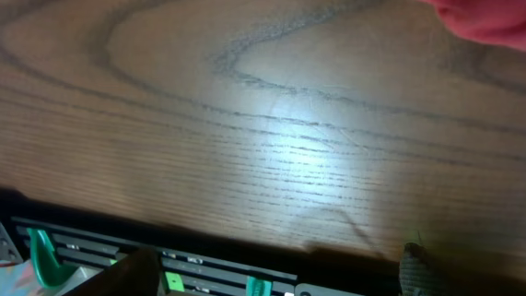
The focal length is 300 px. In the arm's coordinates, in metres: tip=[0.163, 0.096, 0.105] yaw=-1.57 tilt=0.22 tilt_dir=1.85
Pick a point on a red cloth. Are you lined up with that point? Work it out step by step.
Red cloth: at (524, 22)
Spot straight below the gripper: (316, 128)
Error right in the picture: about 0.092 m
Error up in the picture: about 0.067 m
Picture right, in the arm's axes = (cos(yaw), sin(yaw)) = (cos(-1.57), sin(-1.57)) = (0.001, -1.000)
Picture up, in the arm's axes = (-sin(yaw), cos(yaw)) = (1.000, 0.001)
Move = error right * picture right + error up * picture up = 0.092 * (0.001, -1.000) + 0.067 * (1.000, 0.001) = (0.067, -0.092) m
Target = tip + move = (0.163, 0.096) + (0.067, -0.092) = (0.230, 0.004) m
Distance to move = sqrt(0.067^2 + (-0.092)^2) = 0.114 m
Lined up (within 0.02 m)? 0.114 >= 0.02, so no
